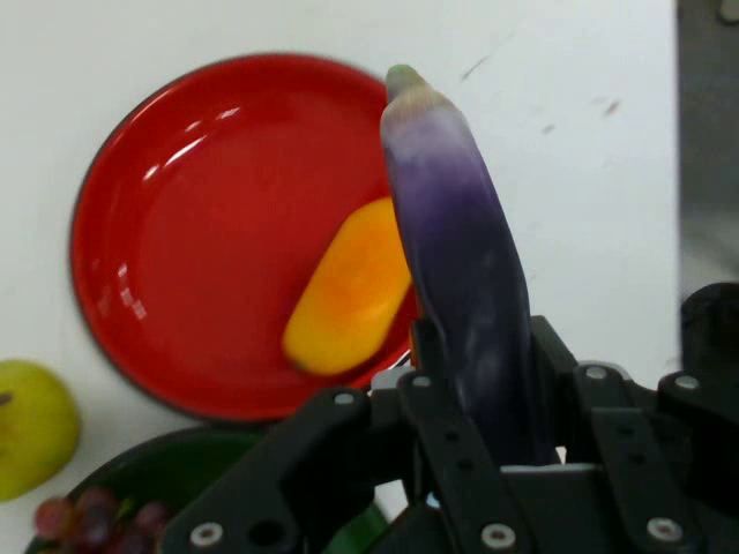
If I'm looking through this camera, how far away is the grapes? 0.365 metres
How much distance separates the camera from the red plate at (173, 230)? 0.466 metres
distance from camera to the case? case not visible
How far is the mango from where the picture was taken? 0.398 metres
